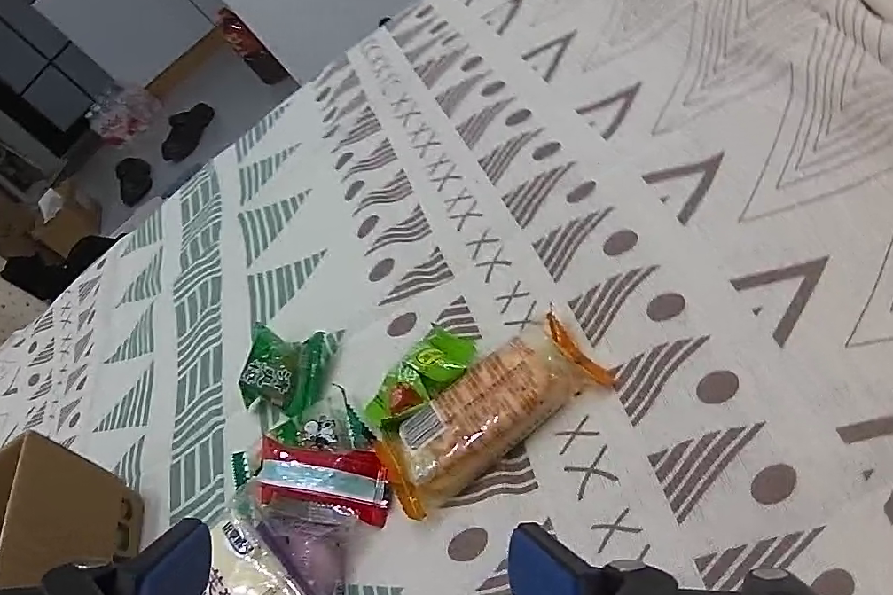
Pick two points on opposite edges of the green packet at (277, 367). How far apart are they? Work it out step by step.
Physical size: about 4.7 cm
Opposite edges: (246, 361), (326, 378)
Apparent size = sqrt((326 - 246)^2 + (378 - 361)^2) = 82 px
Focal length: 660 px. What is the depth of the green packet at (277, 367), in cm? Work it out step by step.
Depth = focal length * physical size / apparent size = 660 * 4.7 / 82 = 37.8 cm
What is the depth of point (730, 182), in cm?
26.5
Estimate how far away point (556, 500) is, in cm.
25.1
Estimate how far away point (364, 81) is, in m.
0.54
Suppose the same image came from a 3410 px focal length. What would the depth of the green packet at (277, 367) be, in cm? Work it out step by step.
Depth = focal length * physical size / apparent size = 3410 * 4.7 / 82 = 195.5 cm
